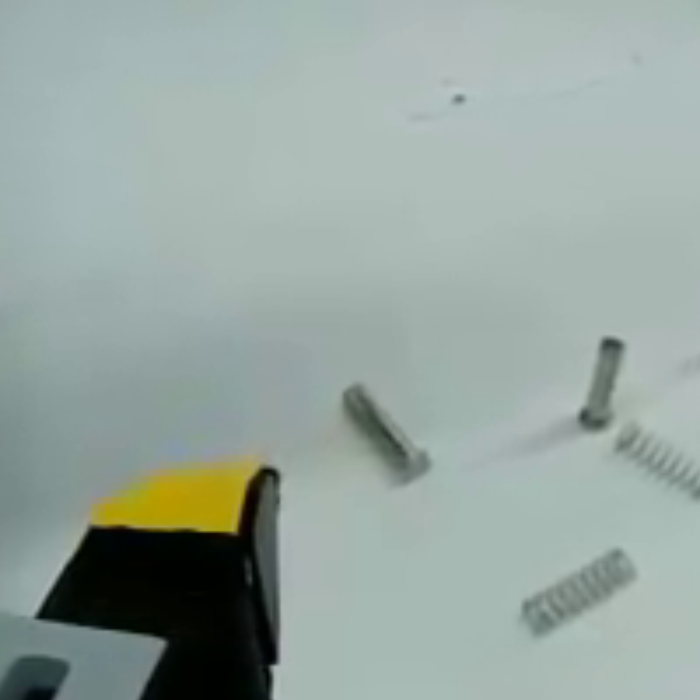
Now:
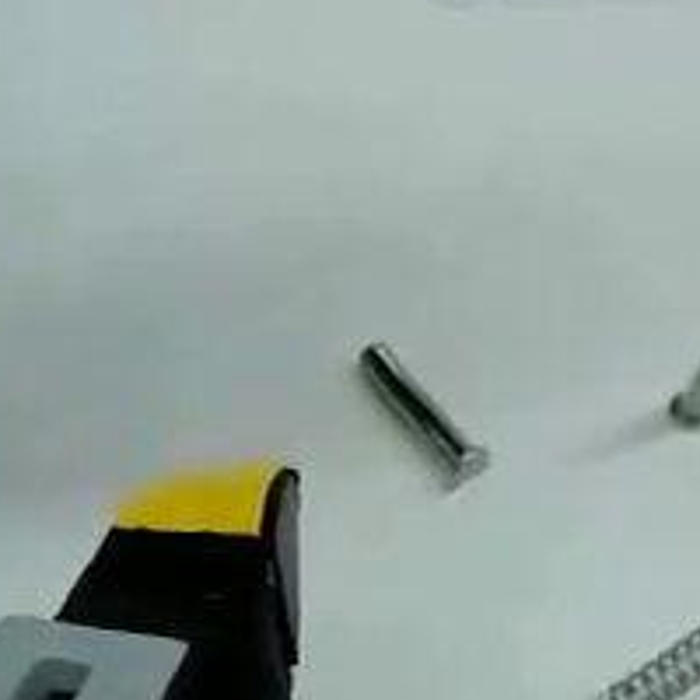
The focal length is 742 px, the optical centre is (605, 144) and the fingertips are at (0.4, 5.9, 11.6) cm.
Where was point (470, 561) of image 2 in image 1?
[421, 529]
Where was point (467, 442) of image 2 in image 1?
[414, 452]
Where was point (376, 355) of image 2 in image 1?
[354, 393]
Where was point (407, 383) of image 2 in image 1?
[376, 412]
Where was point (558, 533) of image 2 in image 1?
[487, 507]
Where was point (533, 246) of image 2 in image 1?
[480, 306]
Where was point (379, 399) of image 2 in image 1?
[356, 427]
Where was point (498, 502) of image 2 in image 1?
[442, 492]
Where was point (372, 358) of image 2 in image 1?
[351, 396]
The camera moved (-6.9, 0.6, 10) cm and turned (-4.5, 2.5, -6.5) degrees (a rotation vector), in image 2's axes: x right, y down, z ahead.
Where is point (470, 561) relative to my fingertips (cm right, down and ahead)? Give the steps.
Match in image 1: (421, 529)
Lens distortion: noticeable, but triangulation still works here
Corrected for the turn = (421, 529) rotated by (4.5, -2.5, 6.5) degrees = (355, 438)
Shift in y = 438 - 561 = -123 px
Pixels from centre = 438 - 144 = 294 px
Depth = (focal length * move down - pixels from centre * move ahead) / shift = (742 * 0.6 - 294 * 10) / (-123) = (445.2 - 2940) / (-123) = -2494.8 / (-123) = 20.3 cm
Right of the camera: about -4.2 cm
Down from the camera: about 13.0 cm
Offset = (right, down, depth) - fingertips = (-4.2, 13.0, 20.3) - (0.4, 5.9, 11.6) = (-4.6, 7.1, 8.7) cm
Between the fingers? no
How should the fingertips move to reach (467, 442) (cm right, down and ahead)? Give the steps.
Match in image 1: (414, 452)
Lens distortion: too large to triangulate
Estimated depth: about 23.2 cm
Right of the camera: about -4.6 cm
Down from the camera: about 10.0 cm
Offset = (right, down, depth) - fingertips = (-4.6, 10.0, 23.2) - (0.4, 5.9, 11.6) = (-5.0, 4.1, 11.6) cm
Between the fingers? no
